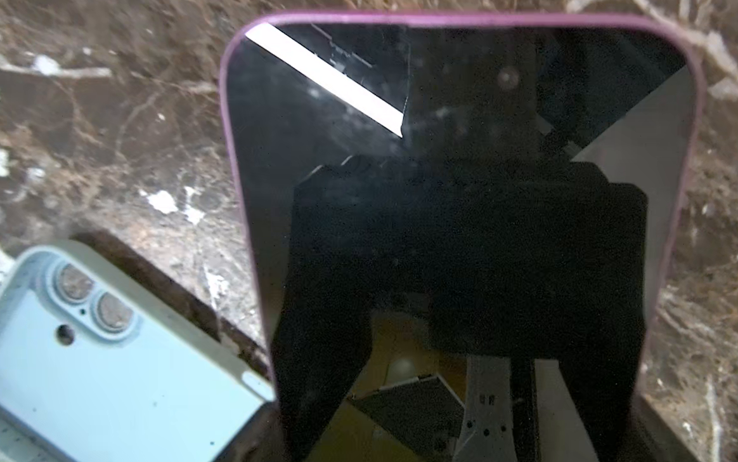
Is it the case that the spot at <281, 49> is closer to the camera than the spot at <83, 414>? Yes
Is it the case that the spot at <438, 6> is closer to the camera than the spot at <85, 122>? Yes
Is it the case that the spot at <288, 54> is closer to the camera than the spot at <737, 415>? Yes
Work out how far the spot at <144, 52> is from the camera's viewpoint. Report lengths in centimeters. 17.3
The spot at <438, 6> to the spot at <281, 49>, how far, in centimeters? 11.1
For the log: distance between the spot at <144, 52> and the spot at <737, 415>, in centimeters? 26.3
